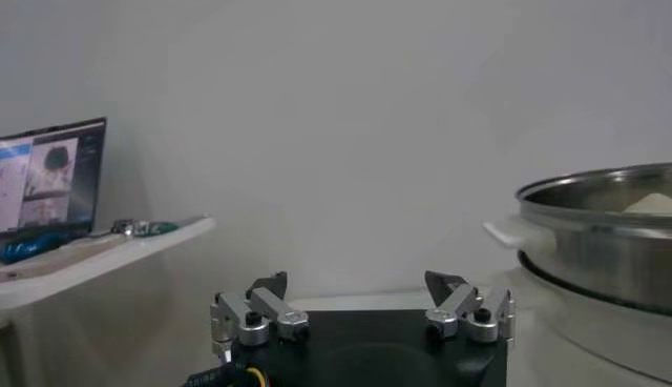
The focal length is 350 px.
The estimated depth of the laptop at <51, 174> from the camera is 747 mm.
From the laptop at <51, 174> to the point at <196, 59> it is 403 mm.
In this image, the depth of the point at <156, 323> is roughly 883 mm.
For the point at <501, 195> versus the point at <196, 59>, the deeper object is the point at <196, 59>.
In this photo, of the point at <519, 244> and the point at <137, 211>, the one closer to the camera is the point at <519, 244>.
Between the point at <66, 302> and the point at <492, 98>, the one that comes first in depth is the point at <492, 98>.
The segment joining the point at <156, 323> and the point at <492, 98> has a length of 940 mm.
